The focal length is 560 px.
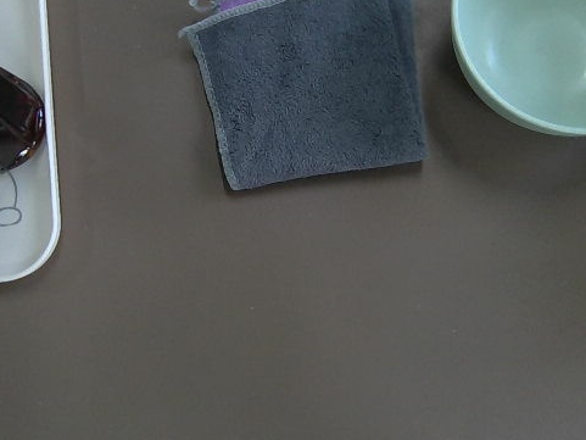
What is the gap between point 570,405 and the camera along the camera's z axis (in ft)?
1.07

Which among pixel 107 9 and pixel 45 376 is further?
pixel 107 9

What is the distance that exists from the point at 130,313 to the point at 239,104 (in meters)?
0.15

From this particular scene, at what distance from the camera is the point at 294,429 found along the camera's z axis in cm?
33.6

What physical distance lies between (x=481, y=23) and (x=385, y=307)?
0.593ft

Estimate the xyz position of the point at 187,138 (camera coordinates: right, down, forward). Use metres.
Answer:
(-0.068, -0.052, 0.360)

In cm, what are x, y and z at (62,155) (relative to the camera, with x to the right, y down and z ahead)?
(-15.0, -4.2, 36.4)

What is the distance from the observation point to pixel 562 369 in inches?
12.96

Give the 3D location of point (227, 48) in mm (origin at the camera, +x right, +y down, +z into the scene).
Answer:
(-42, -109, 356)

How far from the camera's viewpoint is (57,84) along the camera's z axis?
0.37 m

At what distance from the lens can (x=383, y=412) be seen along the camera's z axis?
33.4cm

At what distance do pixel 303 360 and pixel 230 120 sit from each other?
15.3cm

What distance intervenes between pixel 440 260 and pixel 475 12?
0.15m

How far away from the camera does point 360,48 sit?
1.148ft

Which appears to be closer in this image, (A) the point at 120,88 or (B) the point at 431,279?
(B) the point at 431,279

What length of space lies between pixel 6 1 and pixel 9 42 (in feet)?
0.09

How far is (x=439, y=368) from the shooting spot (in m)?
0.34

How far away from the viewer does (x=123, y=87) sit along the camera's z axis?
366 millimetres

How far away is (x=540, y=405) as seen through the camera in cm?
32.8

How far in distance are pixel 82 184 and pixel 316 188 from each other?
151 mm
